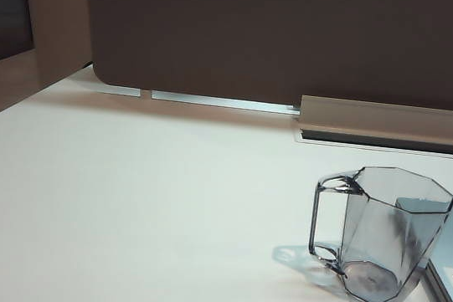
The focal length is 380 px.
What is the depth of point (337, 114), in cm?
74.4
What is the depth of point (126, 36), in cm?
72.1
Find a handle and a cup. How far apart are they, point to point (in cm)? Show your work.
Handle: pixel (348, 186), depth ≈ 31.6 cm
Cup: pixel (374, 260), depth ≈ 31.2 cm
Gap across the image ≈ 6.3 cm
Depth gap = 31.6 - 31.2 = 0.4 cm
Distance = √(gap across the image² + depth gap²) = √(6.3² + 0.4²) = 6.3 cm
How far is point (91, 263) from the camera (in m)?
0.35
